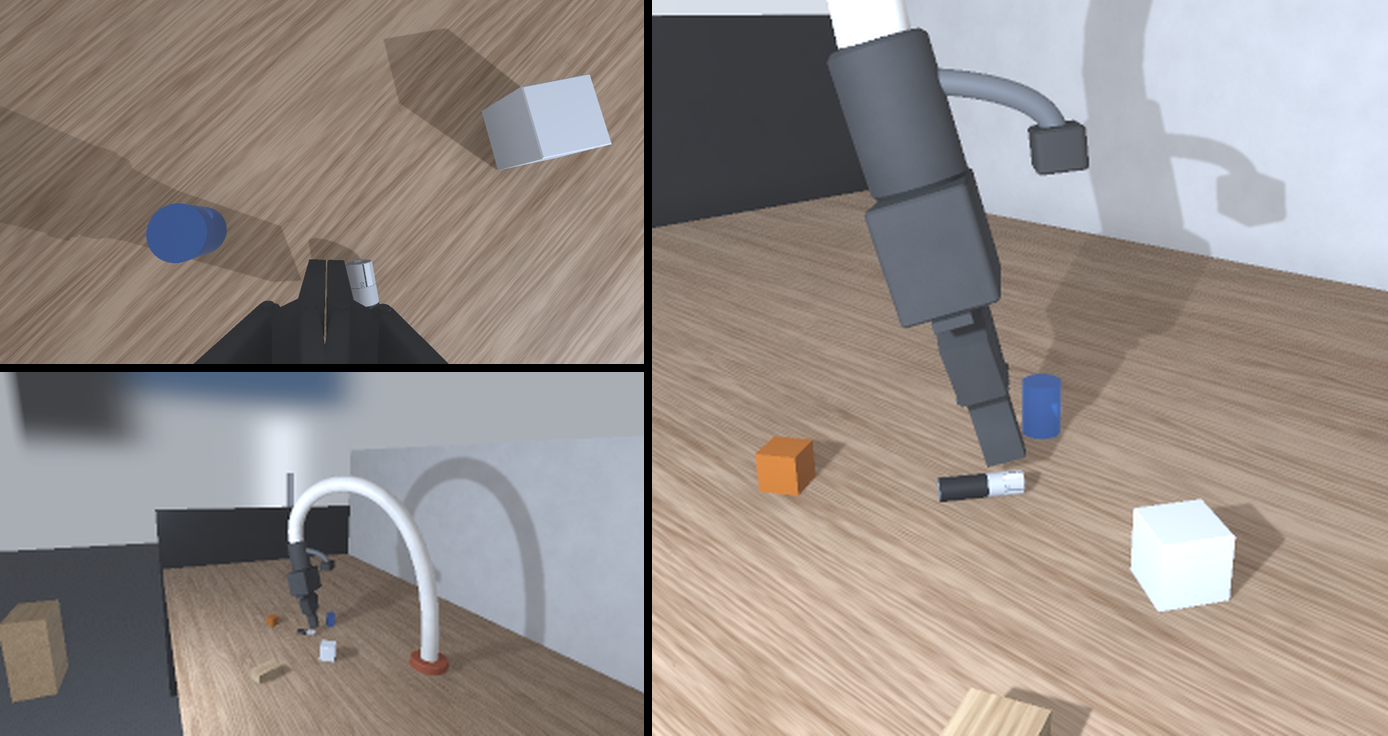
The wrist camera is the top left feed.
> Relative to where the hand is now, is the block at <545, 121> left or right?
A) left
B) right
B
